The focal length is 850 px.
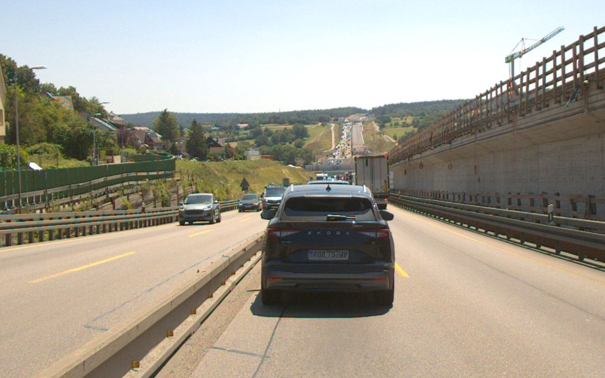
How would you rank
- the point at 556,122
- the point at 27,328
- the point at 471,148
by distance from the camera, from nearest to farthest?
the point at 27,328 → the point at 556,122 → the point at 471,148

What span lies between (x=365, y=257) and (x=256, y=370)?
352cm

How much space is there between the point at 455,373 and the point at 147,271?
10528 millimetres

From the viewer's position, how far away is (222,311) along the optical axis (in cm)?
1098

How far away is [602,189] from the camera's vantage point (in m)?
28.5

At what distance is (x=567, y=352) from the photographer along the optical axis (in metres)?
8.19

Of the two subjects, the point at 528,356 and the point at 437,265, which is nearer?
the point at 528,356

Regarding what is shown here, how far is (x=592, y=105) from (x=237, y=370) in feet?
71.1

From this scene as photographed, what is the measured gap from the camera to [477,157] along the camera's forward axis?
52672 millimetres

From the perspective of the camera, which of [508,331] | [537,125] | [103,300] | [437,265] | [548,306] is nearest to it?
[508,331]

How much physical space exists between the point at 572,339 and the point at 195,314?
418 cm

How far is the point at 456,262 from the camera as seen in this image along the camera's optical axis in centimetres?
1832

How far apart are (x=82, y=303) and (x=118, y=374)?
19.7 ft

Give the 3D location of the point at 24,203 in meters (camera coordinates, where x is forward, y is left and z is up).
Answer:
(31.70, 10.25, -0.51)

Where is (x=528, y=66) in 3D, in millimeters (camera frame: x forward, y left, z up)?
(33937, -9176, 4746)

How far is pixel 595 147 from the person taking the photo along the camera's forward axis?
29048 millimetres

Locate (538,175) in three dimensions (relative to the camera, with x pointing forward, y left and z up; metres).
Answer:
(37.11, -10.47, 0.57)

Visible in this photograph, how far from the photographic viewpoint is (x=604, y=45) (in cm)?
2464

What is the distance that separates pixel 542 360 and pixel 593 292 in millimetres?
5789

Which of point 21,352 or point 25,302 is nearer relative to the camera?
point 21,352

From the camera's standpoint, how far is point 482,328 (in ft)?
31.3

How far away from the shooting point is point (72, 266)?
17.9 meters

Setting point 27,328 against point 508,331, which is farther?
point 27,328
